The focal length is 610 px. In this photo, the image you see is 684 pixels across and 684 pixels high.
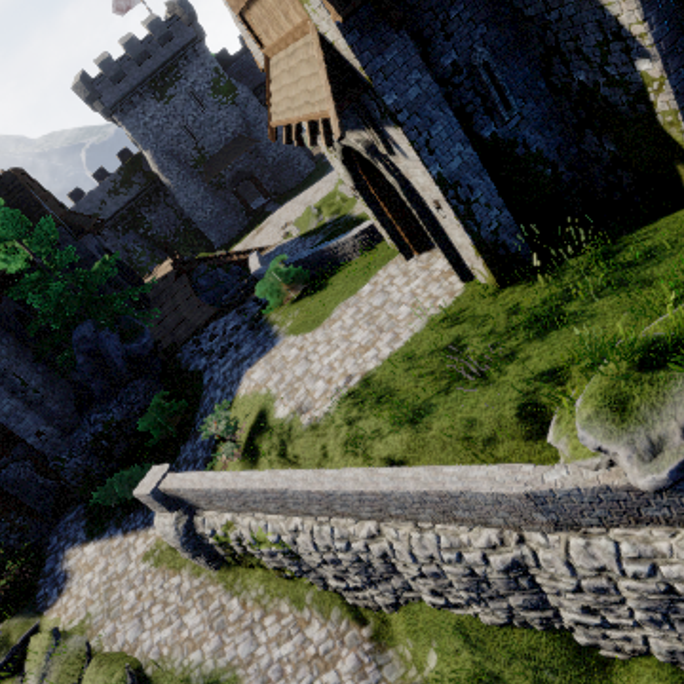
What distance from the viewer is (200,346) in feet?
77.3

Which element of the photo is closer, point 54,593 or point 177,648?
point 177,648

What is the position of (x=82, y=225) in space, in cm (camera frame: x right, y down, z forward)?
(-1327, -596, 3356)

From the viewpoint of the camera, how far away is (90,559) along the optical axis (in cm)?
2040

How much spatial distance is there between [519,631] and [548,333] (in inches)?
215

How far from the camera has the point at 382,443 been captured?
11855mm

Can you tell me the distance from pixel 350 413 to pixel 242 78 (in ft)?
176

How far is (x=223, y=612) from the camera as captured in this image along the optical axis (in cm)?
1598

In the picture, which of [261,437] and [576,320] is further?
[261,437]

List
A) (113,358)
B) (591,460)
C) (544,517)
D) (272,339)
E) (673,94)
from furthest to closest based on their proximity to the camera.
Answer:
1. (113,358)
2. (272,339)
3. (673,94)
4. (544,517)
5. (591,460)

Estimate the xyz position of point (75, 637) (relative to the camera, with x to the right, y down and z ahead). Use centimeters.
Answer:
(-768, 865, 1797)

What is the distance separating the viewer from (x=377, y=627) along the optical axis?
13.6 meters

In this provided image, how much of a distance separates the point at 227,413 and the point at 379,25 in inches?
391

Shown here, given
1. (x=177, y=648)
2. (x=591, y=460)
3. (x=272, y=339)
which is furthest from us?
(x=272, y=339)

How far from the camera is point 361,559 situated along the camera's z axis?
39.7 feet

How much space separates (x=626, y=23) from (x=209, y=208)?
51.6 m

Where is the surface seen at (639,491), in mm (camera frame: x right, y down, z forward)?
(3863, 1930, 7421)

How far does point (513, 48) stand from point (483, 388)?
21.1ft

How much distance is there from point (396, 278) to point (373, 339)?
2592 mm

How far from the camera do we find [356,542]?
11935mm

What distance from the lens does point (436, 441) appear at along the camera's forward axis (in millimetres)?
10877

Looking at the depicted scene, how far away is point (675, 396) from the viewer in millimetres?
7089

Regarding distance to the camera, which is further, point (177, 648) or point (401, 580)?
point (177, 648)
